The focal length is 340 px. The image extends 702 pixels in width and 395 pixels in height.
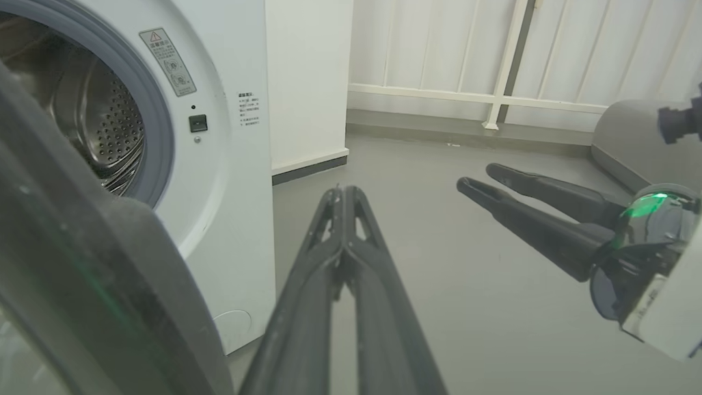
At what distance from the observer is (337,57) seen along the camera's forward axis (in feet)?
4.04

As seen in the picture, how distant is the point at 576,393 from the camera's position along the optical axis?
66.4cm

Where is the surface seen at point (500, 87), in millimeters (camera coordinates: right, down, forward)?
(802, -594, 1771)

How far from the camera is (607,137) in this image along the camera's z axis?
58.47 inches

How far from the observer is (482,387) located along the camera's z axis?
665 mm

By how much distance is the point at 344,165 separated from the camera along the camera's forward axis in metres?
1.47

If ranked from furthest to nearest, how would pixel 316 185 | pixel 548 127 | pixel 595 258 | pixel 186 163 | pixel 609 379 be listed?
pixel 548 127 > pixel 316 185 > pixel 609 379 > pixel 186 163 > pixel 595 258

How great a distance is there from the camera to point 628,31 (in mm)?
1494

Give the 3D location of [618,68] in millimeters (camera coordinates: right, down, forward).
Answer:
(1331, -642, 1594)

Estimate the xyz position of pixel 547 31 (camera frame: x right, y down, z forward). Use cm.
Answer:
(97.0, -81.5, 158.4)

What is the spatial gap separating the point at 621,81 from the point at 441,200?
1.24 metres

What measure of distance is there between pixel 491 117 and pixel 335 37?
3.607ft

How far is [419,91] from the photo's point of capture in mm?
1864

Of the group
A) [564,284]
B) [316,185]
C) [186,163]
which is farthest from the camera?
[316,185]

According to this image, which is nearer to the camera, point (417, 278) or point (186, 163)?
point (186, 163)

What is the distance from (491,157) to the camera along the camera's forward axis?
161.0 cm

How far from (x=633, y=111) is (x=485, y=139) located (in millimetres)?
637

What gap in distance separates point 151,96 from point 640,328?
47.7cm

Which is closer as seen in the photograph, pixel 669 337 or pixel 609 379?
pixel 669 337

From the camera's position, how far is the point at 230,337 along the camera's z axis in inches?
24.97

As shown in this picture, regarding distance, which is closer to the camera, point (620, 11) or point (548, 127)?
point (620, 11)

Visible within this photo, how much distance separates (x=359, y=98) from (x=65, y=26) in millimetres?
1773

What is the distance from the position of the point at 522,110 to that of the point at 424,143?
2.012 feet
